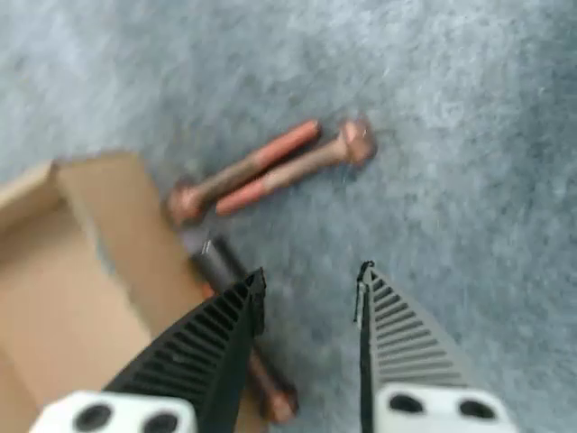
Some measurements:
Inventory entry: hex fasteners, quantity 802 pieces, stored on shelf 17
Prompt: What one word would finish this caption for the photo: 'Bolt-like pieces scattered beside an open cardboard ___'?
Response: Box

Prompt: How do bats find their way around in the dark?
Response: Many bats use echolocation, making calls and listening for the echoes.

Prompt: Depth reading at the point at (469,135)? A rough figure will do.
Response: 15 centimeters

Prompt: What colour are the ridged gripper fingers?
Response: Black

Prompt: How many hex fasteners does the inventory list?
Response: The inventory lists 802 pieces.

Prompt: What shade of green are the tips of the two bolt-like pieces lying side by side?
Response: Red

